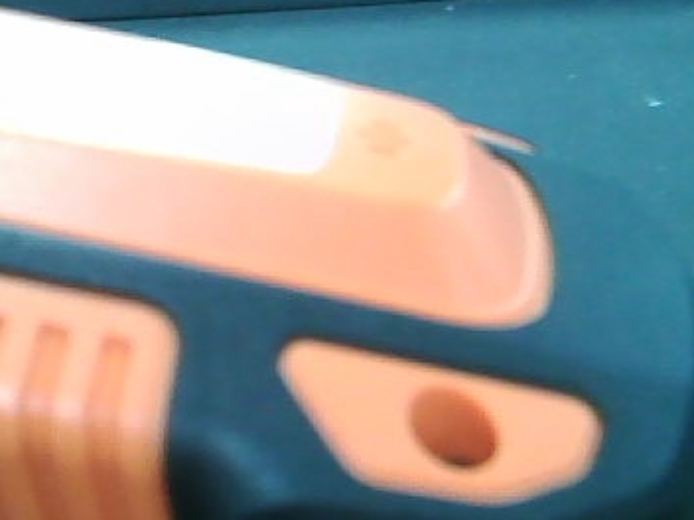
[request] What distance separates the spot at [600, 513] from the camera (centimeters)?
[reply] 6.0 cm
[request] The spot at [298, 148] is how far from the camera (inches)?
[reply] 3.0 in
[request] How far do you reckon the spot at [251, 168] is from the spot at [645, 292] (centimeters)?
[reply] 3.0 cm
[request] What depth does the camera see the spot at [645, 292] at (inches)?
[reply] 2.9 in
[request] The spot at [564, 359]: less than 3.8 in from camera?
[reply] Yep
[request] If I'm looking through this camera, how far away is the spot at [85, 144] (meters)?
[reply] 0.072 m
